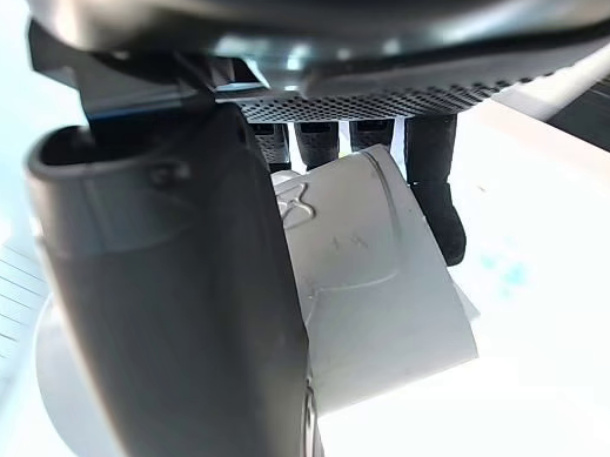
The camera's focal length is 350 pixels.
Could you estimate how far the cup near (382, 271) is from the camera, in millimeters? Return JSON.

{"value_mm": 90}

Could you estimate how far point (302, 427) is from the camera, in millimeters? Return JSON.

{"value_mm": 77}

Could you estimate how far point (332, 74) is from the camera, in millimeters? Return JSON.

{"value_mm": 55}

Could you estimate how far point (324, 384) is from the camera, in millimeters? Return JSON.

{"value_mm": 89}

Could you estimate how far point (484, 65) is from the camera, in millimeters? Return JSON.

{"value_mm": 52}

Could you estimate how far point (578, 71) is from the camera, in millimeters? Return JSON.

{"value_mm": 445}

